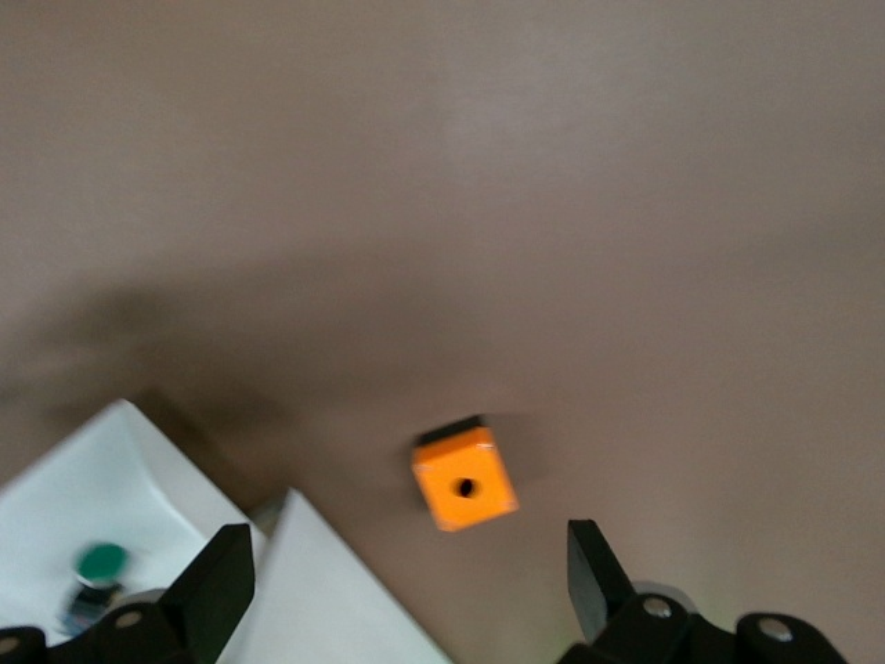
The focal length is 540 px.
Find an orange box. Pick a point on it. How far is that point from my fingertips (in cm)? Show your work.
Where the fingertips would meet: at (410, 529), depth ≈ 16.4 cm
Orange box: at (459, 471), depth ≈ 49.4 cm
Ahead = object depth - fingertip depth = 49.4 - 16.4 = 33.0 cm
Right of the fingertips ≈ 2.4 cm
Down from the fingertips ≈ 6.6 cm
Straight-line distance = √(ahead² + right² + down²) = √(33.0² + 2.4² + 6.6²) = 33.7 cm
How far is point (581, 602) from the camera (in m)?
0.134
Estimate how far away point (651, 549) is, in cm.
60.4
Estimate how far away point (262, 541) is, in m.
0.484
